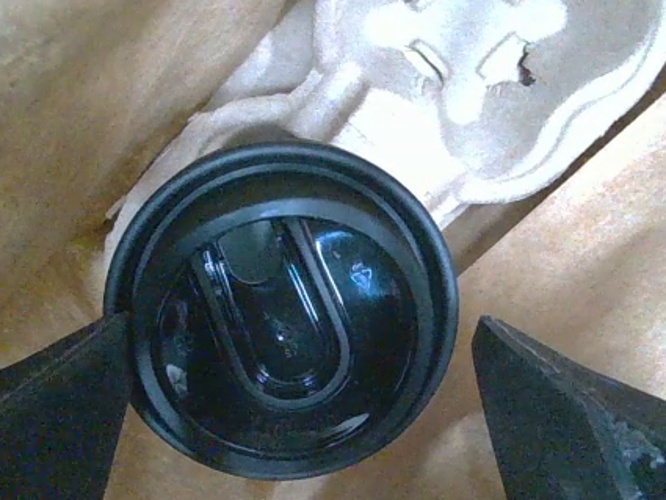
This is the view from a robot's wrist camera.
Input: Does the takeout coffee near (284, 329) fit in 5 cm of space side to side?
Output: No
